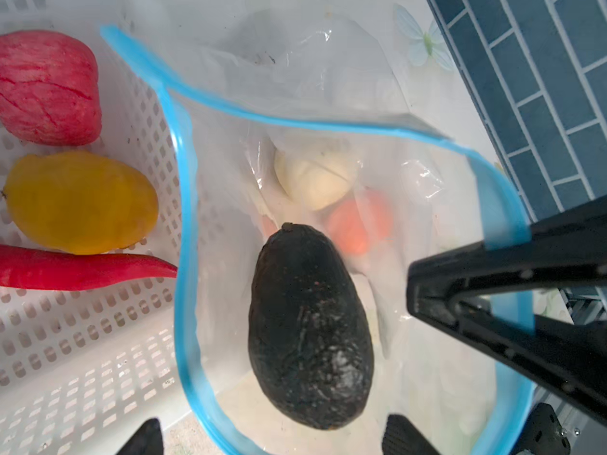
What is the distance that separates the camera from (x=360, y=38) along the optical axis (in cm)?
41.7

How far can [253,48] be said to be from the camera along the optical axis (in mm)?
336

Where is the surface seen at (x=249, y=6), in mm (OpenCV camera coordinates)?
(-58, -214, 342)

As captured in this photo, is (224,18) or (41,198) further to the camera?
(224,18)

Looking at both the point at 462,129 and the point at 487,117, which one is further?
the point at 487,117

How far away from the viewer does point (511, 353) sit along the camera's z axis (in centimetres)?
10.4

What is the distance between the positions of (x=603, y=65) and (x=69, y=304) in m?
0.630

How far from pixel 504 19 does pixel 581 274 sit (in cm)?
54.4

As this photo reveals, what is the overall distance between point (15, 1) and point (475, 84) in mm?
591

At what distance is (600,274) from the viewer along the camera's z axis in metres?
0.088

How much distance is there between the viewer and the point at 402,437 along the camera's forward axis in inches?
3.24

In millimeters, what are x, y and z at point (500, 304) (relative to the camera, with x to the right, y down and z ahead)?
(61, 23, 107)

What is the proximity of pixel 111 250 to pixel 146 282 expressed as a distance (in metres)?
0.045

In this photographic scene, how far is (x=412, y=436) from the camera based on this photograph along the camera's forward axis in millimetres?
82

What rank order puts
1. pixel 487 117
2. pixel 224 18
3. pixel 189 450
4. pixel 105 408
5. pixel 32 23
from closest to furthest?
1. pixel 105 408
2. pixel 32 23
3. pixel 189 450
4. pixel 224 18
5. pixel 487 117

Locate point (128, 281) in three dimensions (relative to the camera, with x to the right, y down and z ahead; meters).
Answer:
(-0.138, 0.040, 0.242)

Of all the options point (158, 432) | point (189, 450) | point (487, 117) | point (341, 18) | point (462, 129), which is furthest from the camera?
point (487, 117)

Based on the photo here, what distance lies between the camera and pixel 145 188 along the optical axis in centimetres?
21.9

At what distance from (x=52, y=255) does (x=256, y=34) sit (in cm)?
27.3

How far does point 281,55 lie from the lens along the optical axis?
0.352 meters

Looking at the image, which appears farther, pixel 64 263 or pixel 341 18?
pixel 341 18

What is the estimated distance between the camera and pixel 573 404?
99 mm
